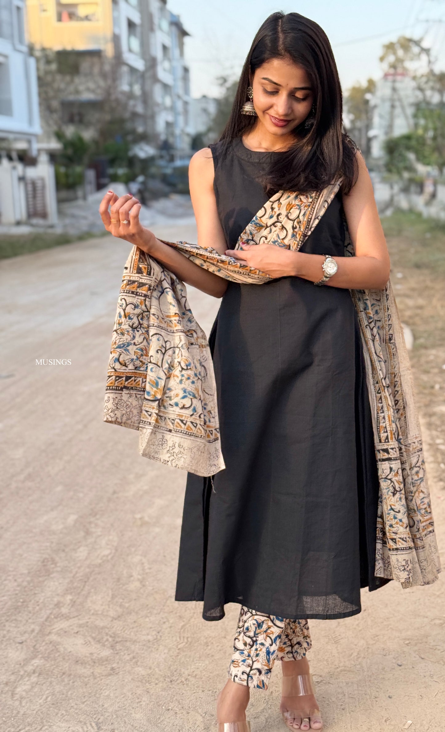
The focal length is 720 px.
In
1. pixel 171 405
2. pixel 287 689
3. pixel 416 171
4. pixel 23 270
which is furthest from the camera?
pixel 416 171

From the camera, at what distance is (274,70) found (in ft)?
5.92

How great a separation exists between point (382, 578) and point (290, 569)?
329 millimetres

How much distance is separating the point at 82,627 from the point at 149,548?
0.63m

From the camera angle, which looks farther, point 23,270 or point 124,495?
point 23,270

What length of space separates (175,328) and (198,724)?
1164mm

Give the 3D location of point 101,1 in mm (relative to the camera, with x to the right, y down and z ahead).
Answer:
(-6626, -19911, 39469)

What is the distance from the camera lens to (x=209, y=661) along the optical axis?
2.41 metres

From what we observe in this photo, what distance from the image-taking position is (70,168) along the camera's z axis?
2695cm

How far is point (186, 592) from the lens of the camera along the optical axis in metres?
2.05

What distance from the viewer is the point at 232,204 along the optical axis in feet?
6.32

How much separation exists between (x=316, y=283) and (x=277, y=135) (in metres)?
0.42

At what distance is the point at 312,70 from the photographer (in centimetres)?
178

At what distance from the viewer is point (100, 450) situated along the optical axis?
4285 millimetres

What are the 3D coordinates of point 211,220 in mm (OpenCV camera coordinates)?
(-30, -398, 1973)

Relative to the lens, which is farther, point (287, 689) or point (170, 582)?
point (170, 582)

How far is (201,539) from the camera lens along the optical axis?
2.01 m

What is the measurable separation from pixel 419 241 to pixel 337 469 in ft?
45.4

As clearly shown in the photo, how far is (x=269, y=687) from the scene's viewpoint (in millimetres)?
2305

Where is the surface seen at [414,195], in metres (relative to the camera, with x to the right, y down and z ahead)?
(6.57, -5.84, 24.70)

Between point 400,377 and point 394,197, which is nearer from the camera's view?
point 400,377

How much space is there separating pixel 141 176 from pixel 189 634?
3014 centimetres

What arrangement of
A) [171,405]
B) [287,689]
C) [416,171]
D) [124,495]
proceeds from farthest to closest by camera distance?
[416,171], [124,495], [287,689], [171,405]
